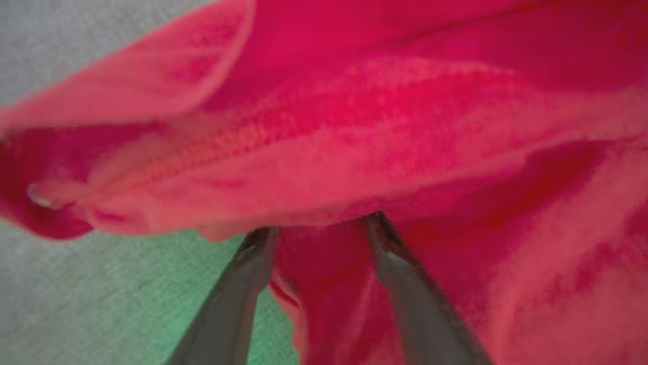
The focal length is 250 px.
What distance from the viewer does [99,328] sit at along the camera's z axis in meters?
0.087

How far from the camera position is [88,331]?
86 mm

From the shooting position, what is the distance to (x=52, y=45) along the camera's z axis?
0.086 metres

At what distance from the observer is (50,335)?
0.083 m
